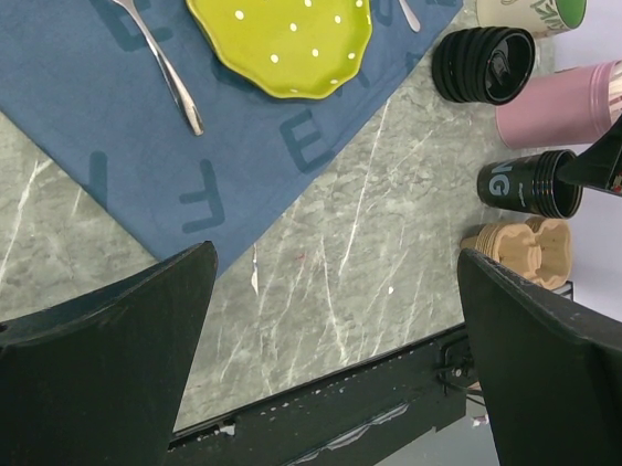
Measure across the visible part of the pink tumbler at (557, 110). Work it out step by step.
True size ~ 15.3 cm
Endpoints: (496, 121), (608, 101)
Apparent size = sqrt((608 - 496)**2 + (121 - 101)**2) = 114 px
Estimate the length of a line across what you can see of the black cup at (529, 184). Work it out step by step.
True size ~ 7.1 cm
Endpoints: (529, 157), (529, 212)
Apparent size = 212 - 157 = 55 px
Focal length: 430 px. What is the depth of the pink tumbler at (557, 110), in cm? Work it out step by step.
Distance = focal length * true size / apparent size = 430 * 15.3 / 114 = 57.7 cm
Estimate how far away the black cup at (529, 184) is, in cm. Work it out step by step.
Distance = focal length * true size / apparent size = 430 * 7.1 / 55 = 55.5 cm
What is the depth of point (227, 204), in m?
0.37
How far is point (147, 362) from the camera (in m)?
0.10
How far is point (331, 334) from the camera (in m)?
0.46
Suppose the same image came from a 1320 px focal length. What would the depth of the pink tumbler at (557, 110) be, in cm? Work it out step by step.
Distance = focal length * true size / apparent size = 1320 * 15.3 / 114 = 177.2 cm
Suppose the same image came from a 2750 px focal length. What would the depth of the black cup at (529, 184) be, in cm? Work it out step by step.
Distance = focal length * true size / apparent size = 2750 * 7.1 / 55 = 355.0 cm
